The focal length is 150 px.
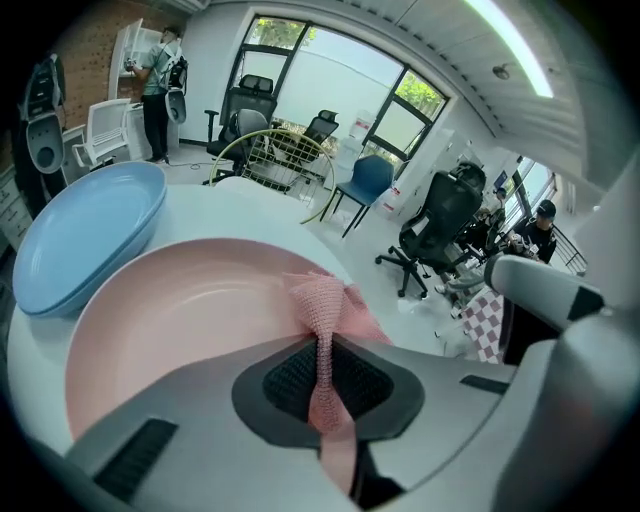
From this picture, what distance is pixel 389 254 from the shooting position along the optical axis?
65.55 inches

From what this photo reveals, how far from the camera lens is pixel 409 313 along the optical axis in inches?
46.39

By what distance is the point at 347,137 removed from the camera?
1740 mm

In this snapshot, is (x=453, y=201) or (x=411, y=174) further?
(x=411, y=174)

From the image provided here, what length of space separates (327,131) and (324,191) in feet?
2.803

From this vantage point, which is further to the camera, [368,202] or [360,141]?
[360,141]

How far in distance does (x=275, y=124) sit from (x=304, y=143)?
2.963ft

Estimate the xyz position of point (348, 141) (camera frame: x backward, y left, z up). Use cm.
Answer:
(-175.2, -36.9, 159.3)

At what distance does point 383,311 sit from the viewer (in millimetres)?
1088

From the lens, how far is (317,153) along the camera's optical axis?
1824 millimetres

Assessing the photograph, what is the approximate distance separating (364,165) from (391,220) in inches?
53.75

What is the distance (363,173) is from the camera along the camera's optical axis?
55.84 inches

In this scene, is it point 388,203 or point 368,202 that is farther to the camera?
point 388,203

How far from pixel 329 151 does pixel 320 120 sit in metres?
0.638

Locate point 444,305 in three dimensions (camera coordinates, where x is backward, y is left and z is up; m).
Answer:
(-1.486, -1.483, -0.576)

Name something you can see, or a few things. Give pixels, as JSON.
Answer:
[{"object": "cloth", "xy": [325, 310]}, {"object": "blue plate", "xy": [85, 235]}, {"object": "pink plate", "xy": [170, 310]}]

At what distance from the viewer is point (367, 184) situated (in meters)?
1.447

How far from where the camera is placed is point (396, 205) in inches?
89.59
